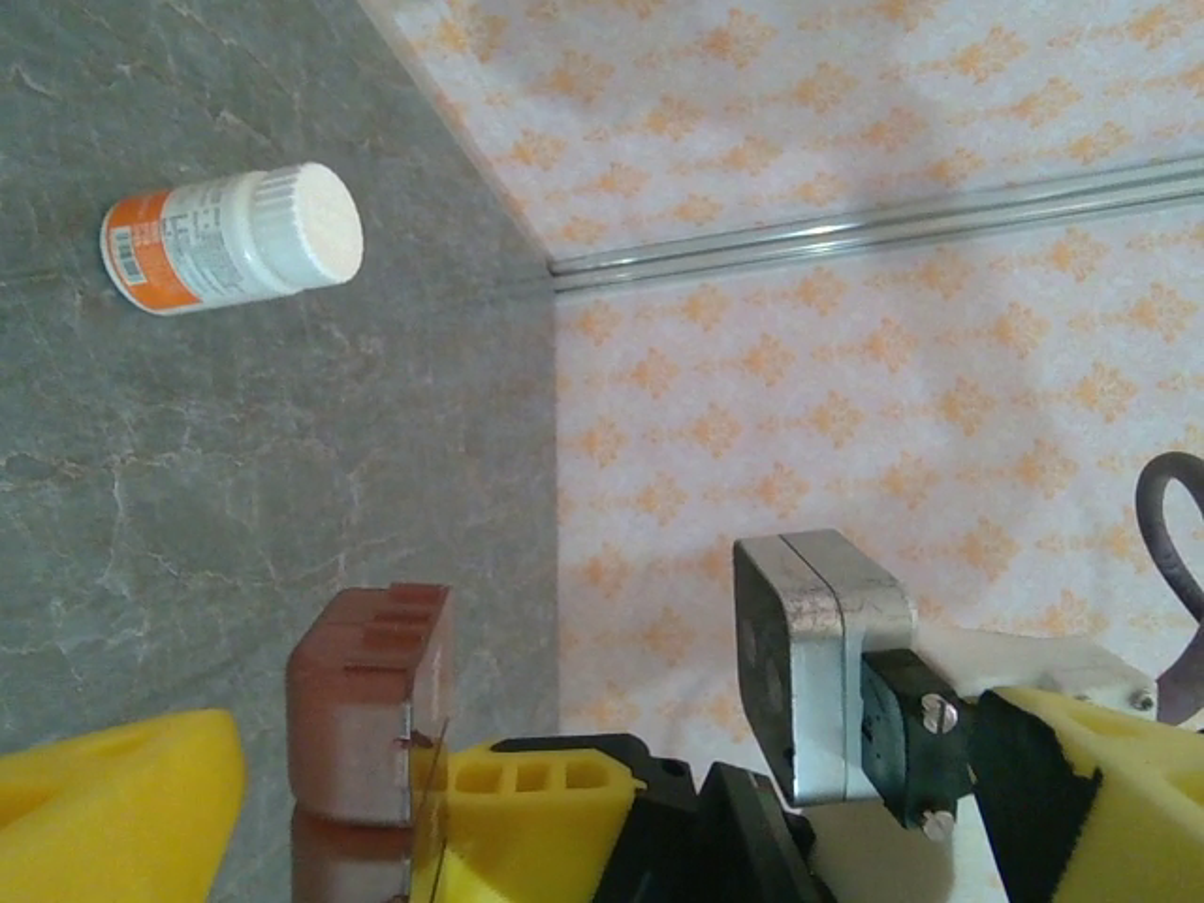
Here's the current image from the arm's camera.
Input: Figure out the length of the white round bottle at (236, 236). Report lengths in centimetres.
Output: 9.0
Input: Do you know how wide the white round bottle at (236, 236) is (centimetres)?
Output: 4.2
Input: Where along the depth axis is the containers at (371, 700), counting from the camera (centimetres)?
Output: 11.0
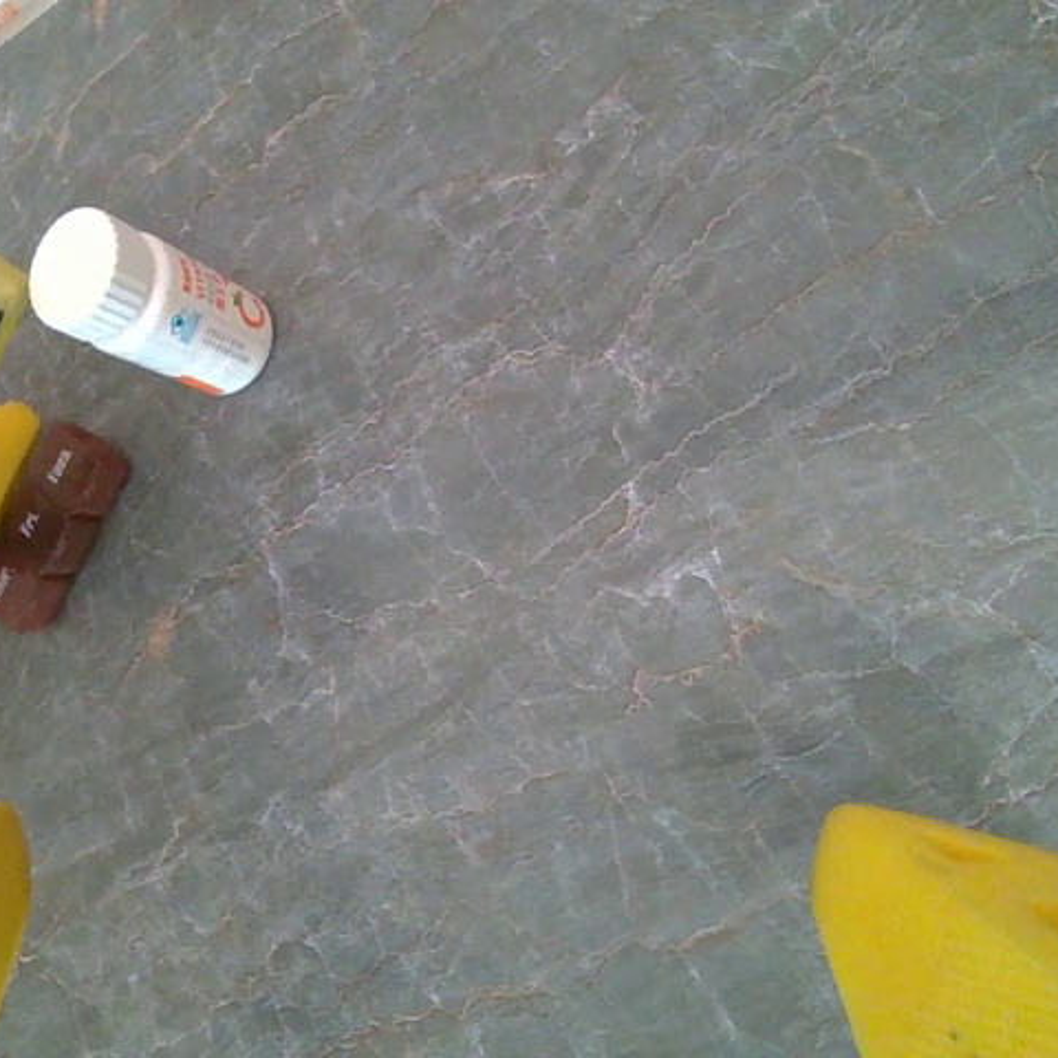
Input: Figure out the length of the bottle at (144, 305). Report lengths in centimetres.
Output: 9.0
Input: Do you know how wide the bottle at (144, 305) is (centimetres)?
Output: 4.2
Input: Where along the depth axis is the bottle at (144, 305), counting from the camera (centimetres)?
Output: 28.4
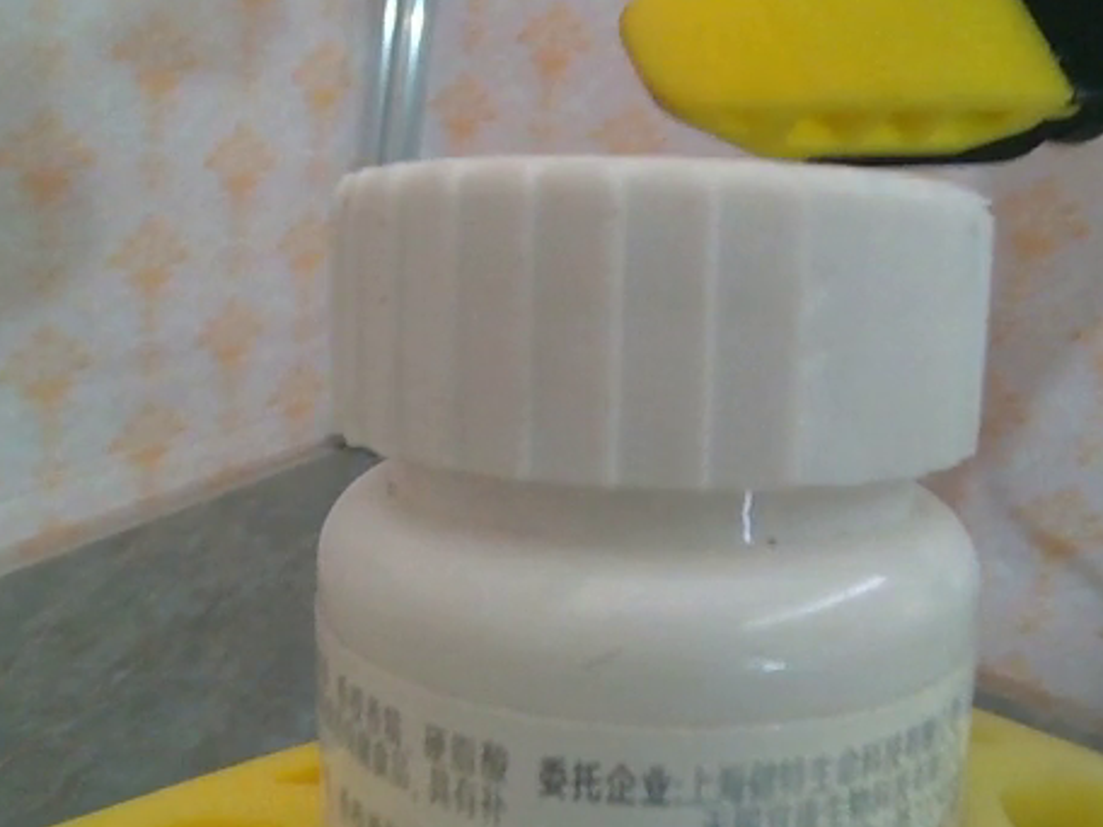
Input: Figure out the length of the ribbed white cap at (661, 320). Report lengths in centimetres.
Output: 3.9
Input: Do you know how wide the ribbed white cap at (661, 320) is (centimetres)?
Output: 1.6
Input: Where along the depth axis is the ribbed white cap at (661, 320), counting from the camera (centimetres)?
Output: 4.5
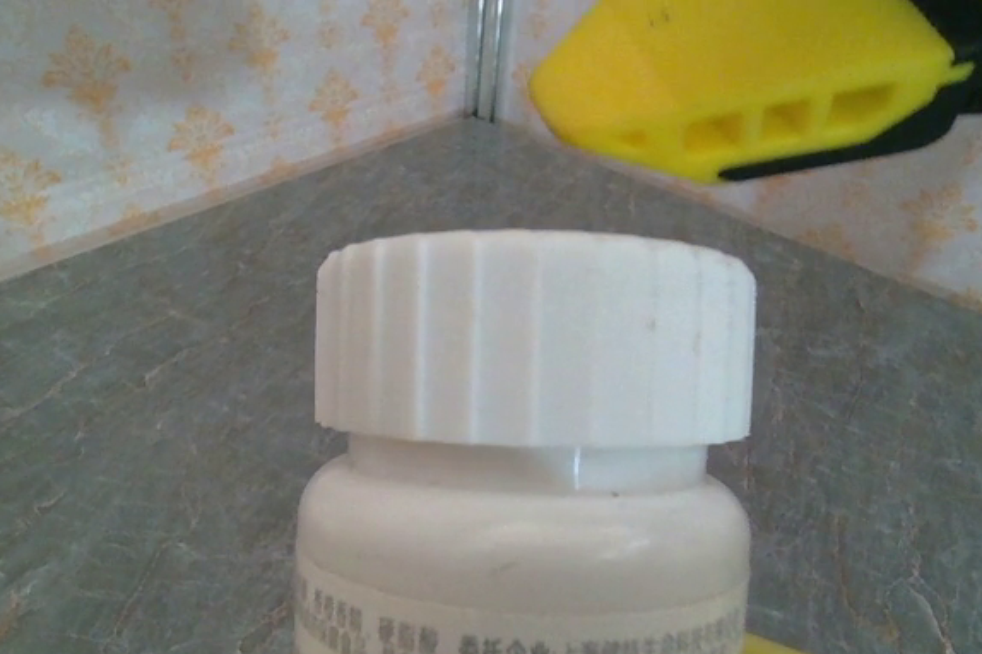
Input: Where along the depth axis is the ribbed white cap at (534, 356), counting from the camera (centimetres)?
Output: 5.4
